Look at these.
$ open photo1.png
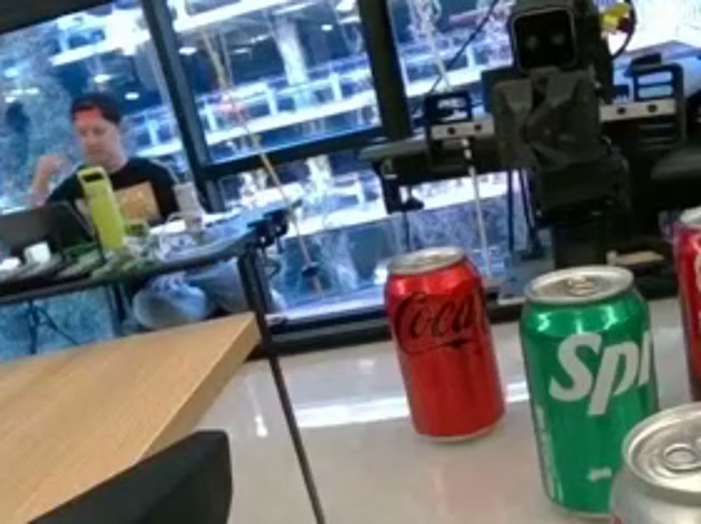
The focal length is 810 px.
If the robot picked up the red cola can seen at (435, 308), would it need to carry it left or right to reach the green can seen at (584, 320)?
right

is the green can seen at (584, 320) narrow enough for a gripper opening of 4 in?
Yep

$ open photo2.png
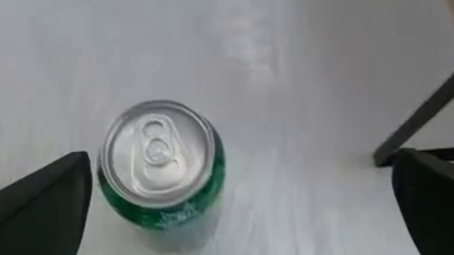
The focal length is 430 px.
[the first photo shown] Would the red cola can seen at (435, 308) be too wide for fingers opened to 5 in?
Nope

